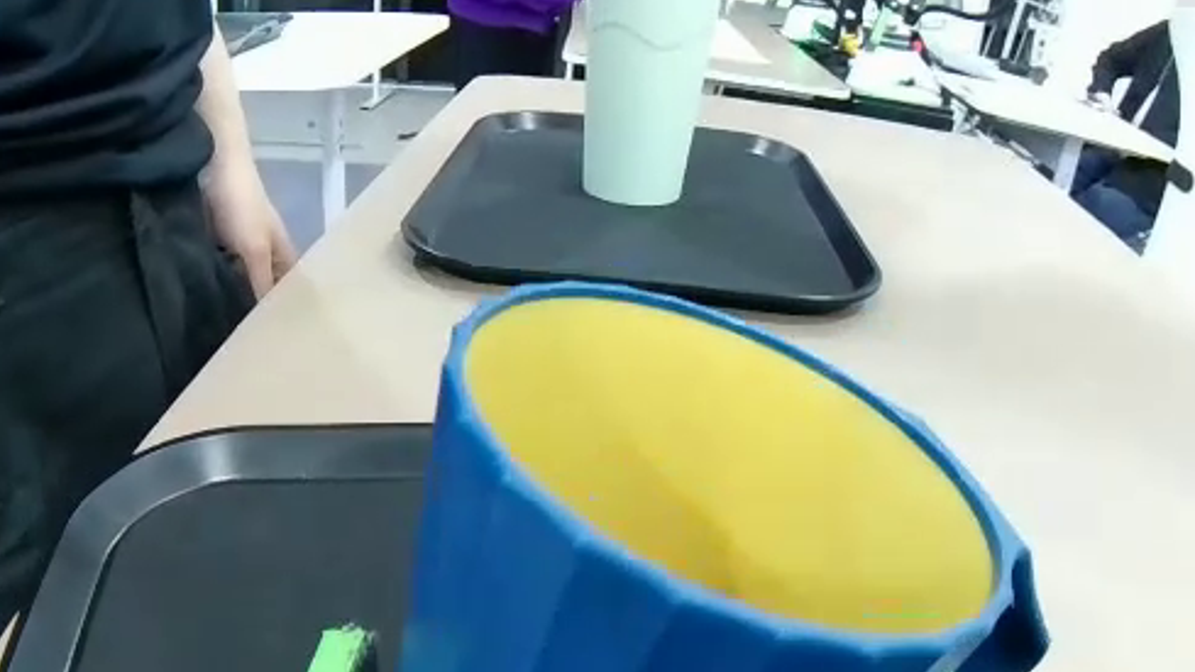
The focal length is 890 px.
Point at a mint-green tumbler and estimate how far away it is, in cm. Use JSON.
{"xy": [653, 6], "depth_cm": 48.2}
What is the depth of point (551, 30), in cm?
168.8
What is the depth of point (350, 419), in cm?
31.4
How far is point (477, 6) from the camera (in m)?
1.609
